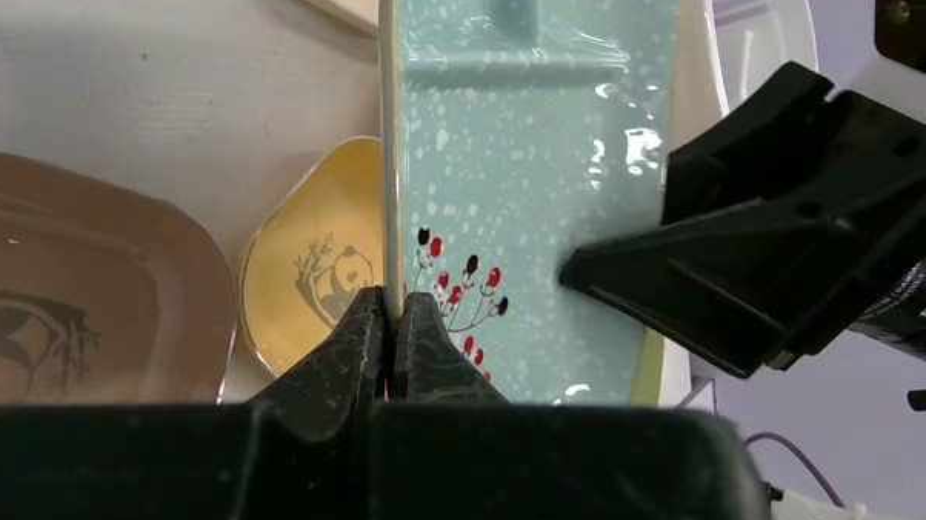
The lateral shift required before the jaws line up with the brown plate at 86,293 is 13.4 cm left.
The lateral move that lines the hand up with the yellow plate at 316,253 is 5.5 cm left.
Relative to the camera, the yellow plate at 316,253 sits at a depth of 33.8 cm.
